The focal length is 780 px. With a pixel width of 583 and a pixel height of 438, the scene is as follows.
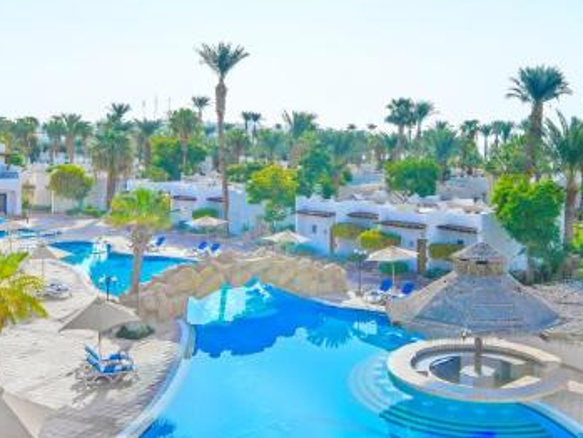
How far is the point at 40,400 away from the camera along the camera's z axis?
68.1ft

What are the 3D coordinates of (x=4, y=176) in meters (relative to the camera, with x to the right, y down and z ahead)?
(-23.29, -3.25, 67.99)

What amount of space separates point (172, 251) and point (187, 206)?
11.3m

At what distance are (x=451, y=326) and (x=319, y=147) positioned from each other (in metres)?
58.0

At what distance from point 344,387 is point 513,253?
20188 mm

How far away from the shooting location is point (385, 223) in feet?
141

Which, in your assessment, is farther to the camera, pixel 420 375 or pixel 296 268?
pixel 296 268

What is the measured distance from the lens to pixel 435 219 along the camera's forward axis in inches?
1607

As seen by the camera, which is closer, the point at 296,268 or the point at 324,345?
the point at 324,345

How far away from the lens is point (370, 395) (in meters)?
21.8

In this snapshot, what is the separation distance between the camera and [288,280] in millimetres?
36978

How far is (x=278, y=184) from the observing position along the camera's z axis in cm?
5448

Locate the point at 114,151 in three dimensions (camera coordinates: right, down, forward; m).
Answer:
(-15.42, -5.79, 72.67)

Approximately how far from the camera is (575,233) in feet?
162

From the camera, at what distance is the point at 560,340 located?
77.9ft

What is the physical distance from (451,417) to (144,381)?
878 cm

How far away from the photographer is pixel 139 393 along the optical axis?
70.3 feet

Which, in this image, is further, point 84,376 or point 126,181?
point 126,181

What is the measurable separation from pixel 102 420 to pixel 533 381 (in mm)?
11747

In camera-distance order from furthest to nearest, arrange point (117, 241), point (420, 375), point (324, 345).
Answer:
point (117, 241), point (324, 345), point (420, 375)

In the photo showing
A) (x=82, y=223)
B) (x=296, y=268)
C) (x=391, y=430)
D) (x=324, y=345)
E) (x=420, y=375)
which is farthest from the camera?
(x=82, y=223)

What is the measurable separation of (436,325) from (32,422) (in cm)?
1124

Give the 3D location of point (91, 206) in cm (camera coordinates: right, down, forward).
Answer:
(-1761, -89, 7287)
